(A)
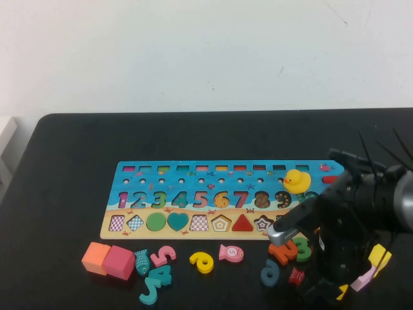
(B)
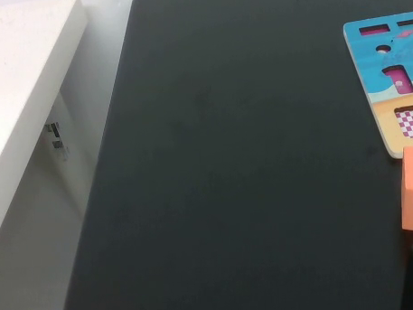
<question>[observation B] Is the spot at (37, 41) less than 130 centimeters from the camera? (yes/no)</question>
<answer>Yes</answer>
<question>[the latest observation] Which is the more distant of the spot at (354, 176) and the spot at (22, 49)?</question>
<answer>The spot at (22, 49)</answer>
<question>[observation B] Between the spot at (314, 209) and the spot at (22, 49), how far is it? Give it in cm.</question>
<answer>36.5 centimeters</answer>
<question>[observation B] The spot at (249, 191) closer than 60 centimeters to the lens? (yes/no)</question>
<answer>Yes</answer>
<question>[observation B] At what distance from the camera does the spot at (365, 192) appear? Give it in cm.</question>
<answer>34.3 centimeters</answer>
